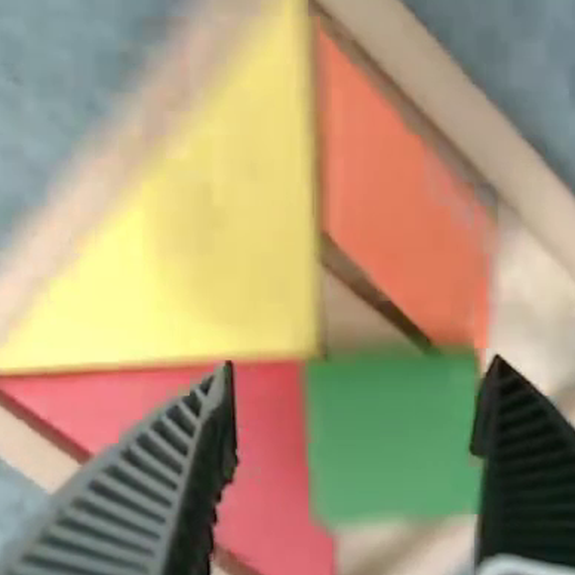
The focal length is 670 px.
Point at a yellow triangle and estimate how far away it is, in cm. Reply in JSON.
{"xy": [200, 267], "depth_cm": 13.4}
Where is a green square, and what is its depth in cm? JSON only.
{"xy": [389, 412], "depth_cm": 14.2}
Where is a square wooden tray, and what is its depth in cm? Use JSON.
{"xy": [563, 274], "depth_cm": 14.7}
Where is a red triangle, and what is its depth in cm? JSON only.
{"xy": [267, 526], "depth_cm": 15.5}
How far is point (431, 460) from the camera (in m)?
0.145
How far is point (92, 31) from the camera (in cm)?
12.9
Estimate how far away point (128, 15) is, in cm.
12.9
